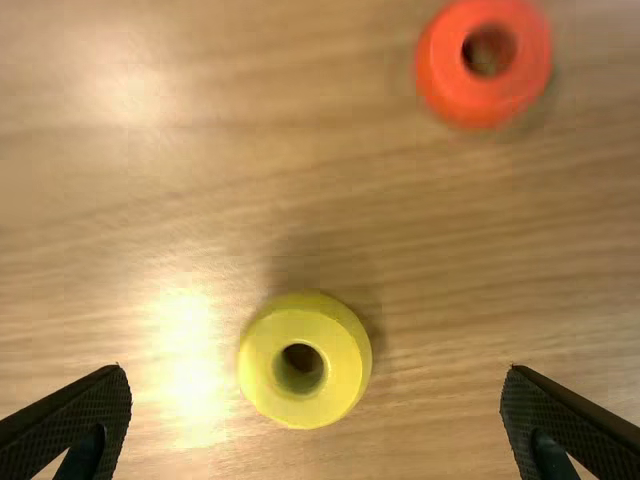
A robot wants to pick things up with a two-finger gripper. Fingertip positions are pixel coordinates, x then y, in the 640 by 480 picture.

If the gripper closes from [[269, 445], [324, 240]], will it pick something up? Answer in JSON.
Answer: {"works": true}

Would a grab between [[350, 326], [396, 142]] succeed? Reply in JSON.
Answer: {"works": false, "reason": "finger_hits_object"}

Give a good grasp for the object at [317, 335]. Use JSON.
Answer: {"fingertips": [[223, 321], [396, 376]]}

